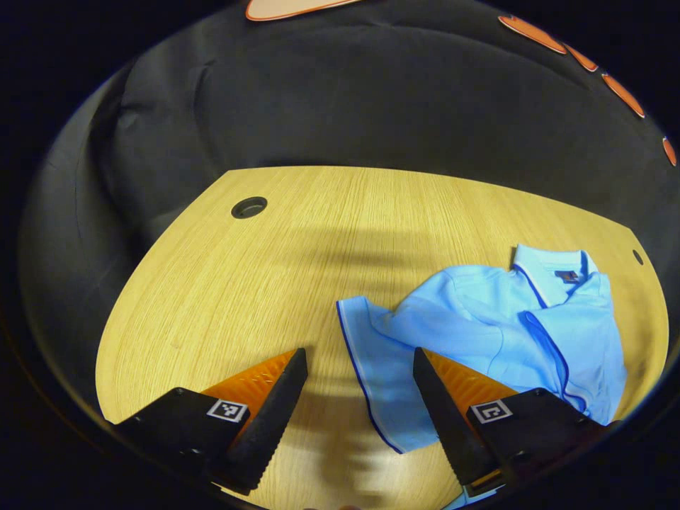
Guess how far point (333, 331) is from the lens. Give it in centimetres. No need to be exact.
19
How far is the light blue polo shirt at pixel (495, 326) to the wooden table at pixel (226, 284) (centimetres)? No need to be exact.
27
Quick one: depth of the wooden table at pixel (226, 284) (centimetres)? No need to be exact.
23
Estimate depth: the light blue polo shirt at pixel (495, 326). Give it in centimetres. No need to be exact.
15
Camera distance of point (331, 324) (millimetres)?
193
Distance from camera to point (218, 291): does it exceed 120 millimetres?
Yes
